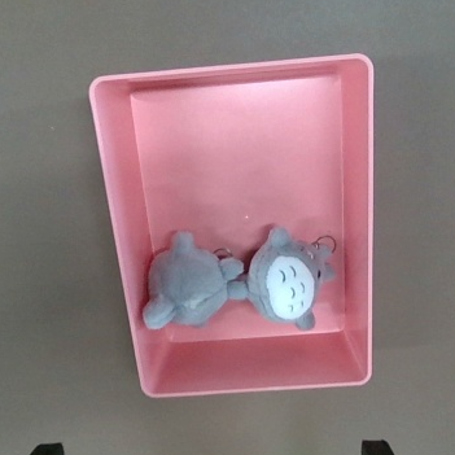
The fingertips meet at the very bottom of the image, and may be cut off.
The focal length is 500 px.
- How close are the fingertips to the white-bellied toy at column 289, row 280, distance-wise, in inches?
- About 14.0 in straight-line.
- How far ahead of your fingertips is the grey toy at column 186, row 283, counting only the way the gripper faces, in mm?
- It's 361 mm.
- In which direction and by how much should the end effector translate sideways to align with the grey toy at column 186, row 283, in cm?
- Roughly 4.9 cm to the left.
